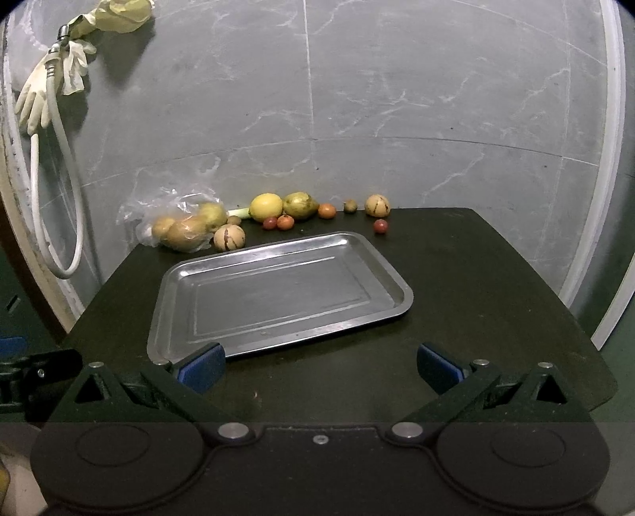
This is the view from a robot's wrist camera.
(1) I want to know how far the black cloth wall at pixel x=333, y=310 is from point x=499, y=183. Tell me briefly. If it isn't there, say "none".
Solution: none
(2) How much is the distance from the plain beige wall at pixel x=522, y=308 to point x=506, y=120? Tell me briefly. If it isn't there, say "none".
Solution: none
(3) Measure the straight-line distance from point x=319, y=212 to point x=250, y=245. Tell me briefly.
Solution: Point x=250, y=245 lies at a distance from point x=319, y=212 of about 141 millimetres.
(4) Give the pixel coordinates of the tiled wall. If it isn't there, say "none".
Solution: x=396, y=99
